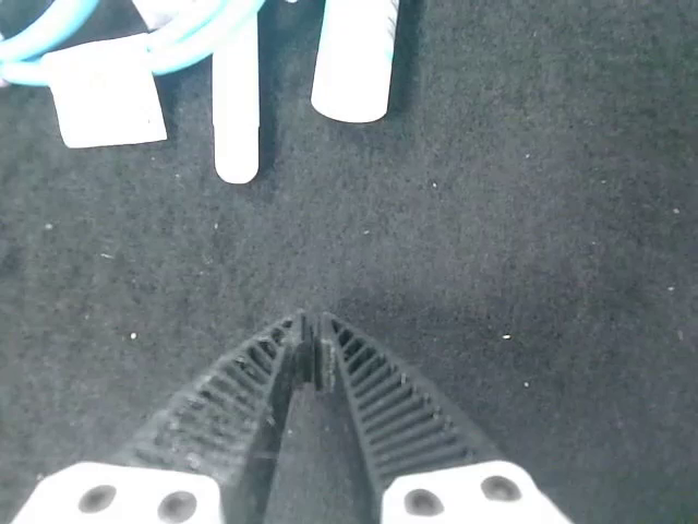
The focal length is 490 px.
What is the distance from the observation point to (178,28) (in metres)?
0.141

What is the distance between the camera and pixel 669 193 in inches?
6.01

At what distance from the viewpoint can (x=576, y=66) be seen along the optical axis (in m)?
0.152

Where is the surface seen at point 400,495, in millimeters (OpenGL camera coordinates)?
(9, -35, -74)

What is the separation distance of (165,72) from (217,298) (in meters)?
0.070

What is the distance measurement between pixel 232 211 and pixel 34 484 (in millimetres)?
109

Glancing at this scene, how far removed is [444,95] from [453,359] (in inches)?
3.25

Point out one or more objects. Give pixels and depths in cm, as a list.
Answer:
- white glue stick (351,66): 14.1 cm

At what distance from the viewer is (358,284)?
157mm

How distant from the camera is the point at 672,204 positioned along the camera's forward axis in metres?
0.152

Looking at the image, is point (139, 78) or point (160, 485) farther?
point (139, 78)

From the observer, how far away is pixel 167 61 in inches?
5.67

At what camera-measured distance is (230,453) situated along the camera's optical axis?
8.5 cm

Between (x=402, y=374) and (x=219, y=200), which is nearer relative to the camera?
(x=402, y=374)

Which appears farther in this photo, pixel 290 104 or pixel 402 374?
pixel 290 104

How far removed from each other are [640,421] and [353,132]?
12.4 cm

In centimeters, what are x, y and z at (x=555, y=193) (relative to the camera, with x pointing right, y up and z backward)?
(6.6, 2.0, -15.5)

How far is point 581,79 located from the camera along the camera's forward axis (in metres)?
0.152
